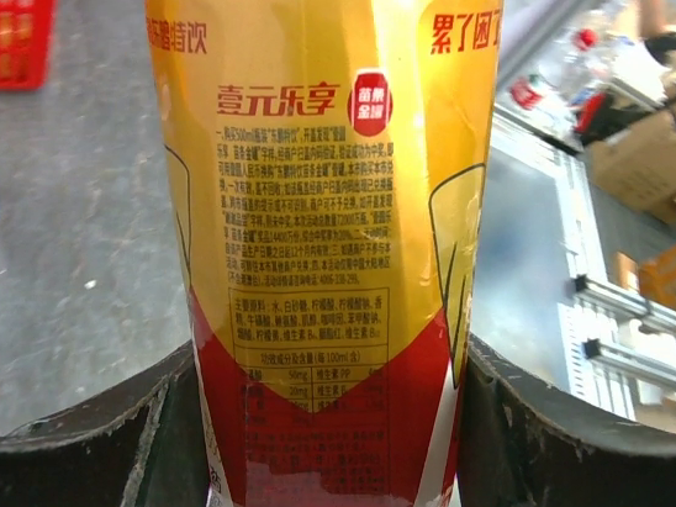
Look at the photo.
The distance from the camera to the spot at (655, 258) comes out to 248.5 cm.
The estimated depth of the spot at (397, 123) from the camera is 8.1 cm.
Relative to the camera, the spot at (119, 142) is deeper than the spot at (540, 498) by 45.9 cm.
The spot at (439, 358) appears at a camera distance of 9.8 cm.
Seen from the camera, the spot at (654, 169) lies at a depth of 261.2 cm.
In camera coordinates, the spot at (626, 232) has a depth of 265.6 cm.
